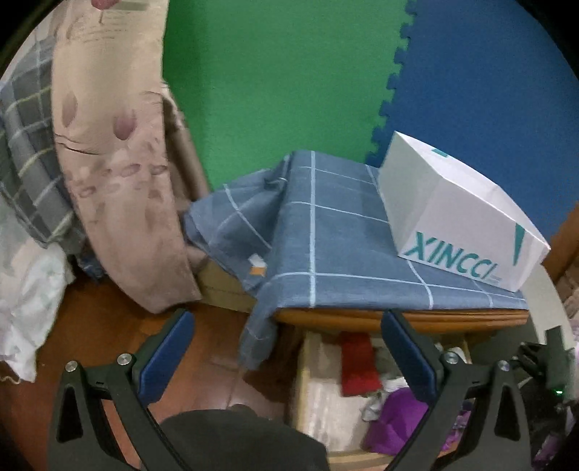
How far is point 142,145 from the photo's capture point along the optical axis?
0.386m

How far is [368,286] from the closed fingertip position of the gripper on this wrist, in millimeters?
102

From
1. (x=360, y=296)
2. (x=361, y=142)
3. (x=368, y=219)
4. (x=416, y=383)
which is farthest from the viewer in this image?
(x=361, y=142)

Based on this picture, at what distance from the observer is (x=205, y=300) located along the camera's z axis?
658 millimetres

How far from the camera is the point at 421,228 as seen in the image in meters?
0.220

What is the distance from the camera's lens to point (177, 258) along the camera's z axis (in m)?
0.514

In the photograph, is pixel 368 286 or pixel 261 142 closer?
pixel 368 286

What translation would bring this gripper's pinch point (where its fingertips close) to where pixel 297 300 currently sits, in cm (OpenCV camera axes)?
(0.8, 1.2, 5.4)

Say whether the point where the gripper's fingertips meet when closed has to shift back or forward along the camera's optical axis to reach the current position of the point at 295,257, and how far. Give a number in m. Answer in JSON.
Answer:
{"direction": "forward", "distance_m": 0.093}

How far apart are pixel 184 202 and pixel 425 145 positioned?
602 millimetres

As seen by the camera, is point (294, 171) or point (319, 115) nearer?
point (294, 171)

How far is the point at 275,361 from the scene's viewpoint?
0.385 metres

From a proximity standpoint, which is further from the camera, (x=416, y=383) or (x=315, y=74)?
(x=315, y=74)

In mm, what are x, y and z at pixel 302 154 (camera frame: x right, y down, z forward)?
(31, -192, 445)

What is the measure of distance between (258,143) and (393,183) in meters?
0.375

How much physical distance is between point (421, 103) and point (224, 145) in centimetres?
52.7

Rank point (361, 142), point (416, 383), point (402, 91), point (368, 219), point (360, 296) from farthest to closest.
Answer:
point (361, 142) → point (402, 91) → point (368, 219) → point (360, 296) → point (416, 383)

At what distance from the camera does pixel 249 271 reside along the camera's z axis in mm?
518

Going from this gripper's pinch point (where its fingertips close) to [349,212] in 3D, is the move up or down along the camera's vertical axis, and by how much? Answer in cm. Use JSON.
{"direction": "up", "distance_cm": 8.2}

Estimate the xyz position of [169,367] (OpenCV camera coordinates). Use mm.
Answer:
(-52, 53, 76)

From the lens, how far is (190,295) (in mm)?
593

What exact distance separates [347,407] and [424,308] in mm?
242

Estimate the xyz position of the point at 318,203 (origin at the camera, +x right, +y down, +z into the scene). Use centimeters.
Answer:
(4.3, -5.9, 30.8)

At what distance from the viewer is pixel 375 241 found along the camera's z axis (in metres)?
0.266

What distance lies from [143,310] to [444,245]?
31.79 inches

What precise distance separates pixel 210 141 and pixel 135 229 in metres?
0.310

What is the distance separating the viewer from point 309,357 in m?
0.300
